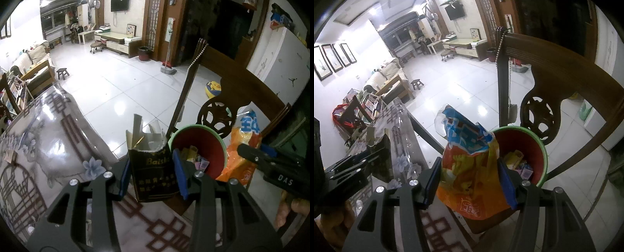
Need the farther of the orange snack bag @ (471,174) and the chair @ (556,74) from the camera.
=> The more distant is the chair.
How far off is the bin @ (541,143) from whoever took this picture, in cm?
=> Looks like 32.3 cm.
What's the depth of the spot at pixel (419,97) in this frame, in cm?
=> Depth: 202.2 cm.
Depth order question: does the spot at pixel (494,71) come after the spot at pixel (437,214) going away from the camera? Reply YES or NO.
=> YES
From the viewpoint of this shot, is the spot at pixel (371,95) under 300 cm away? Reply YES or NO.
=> YES
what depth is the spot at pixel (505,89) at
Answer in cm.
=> 42.8 cm from the camera.
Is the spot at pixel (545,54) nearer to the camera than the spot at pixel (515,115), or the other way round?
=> The spot at pixel (545,54) is closer.
